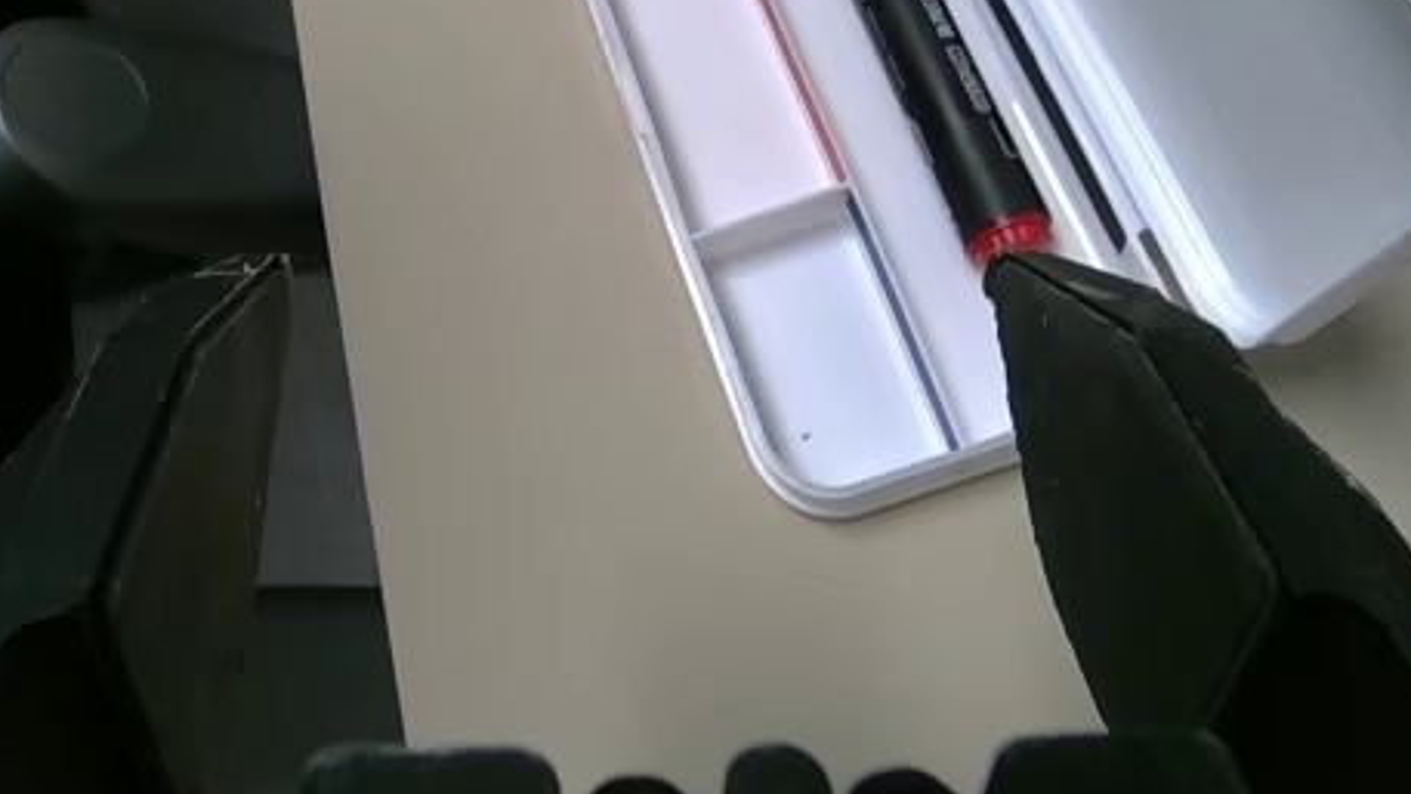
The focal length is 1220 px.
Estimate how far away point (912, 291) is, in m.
0.257
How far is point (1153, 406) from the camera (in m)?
0.090
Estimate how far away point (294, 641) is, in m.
0.437
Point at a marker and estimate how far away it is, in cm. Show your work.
Location: (1001, 214)
Edge pixels: (880, 49), (950, 15)
Size in the image = √((950 − 880)² + (49 − 15)²) = 78 px
True size ≈ 1.7 cm
Depth = focal length × true size / size in the image = 1220 × 1.7 / 78 = 26.6 cm
